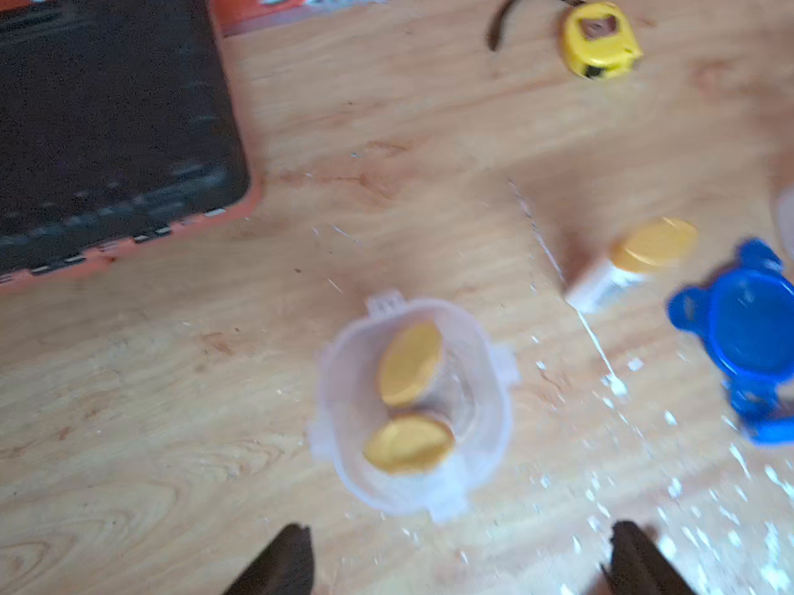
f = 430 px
> What is the lateral distance, with direction, from the gripper tips to the black tool case @ (41,132)?
279 mm to the left.
> you need to point at the black tool case @ (41,132) - up or down in your camera picture?
Up.
